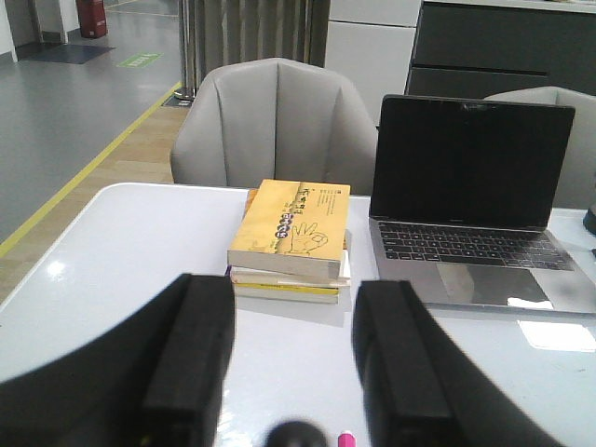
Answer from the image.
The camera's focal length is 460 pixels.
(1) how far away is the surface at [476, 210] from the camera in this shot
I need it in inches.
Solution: 30.4 in
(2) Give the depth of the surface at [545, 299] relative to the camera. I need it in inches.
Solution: 24.3 in
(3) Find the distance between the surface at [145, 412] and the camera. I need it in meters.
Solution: 0.076 m
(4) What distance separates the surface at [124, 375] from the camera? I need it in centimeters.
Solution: 7.1 cm
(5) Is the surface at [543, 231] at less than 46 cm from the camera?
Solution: nope
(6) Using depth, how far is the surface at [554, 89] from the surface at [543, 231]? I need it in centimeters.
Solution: 44.0 cm
